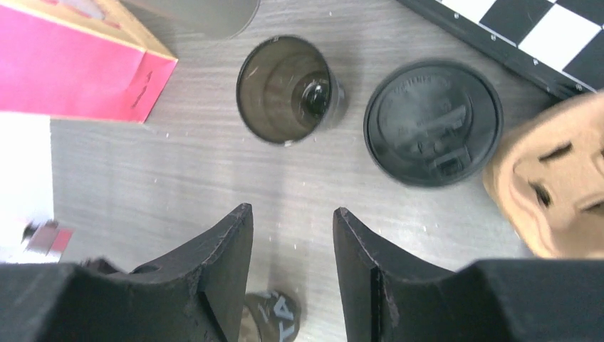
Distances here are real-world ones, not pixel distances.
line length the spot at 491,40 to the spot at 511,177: 4.8 in
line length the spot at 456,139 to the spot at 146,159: 16.7 in
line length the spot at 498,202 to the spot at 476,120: 2.6 in
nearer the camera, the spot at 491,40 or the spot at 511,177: the spot at 511,177
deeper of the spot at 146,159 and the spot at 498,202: the spot at 146,159
